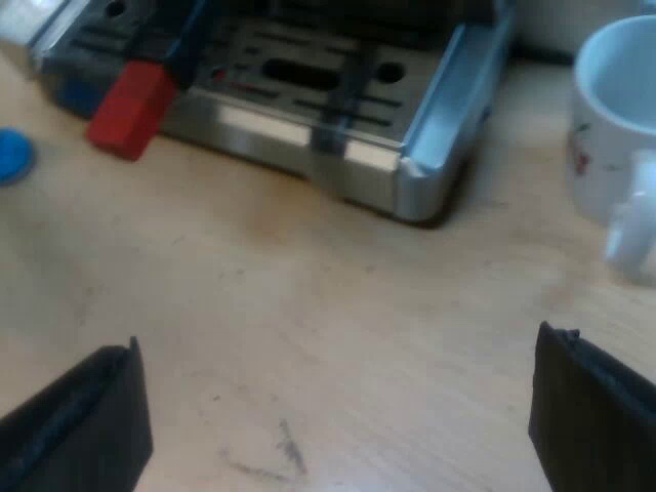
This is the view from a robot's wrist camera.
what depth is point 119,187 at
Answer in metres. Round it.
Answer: Looks like 0.46 m.
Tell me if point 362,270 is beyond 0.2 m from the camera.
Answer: yes
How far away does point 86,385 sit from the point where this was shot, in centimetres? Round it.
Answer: About 9 cm from the camera.
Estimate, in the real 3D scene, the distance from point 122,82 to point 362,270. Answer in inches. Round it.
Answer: Somewhere around 7 in.
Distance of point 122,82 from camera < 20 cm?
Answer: no
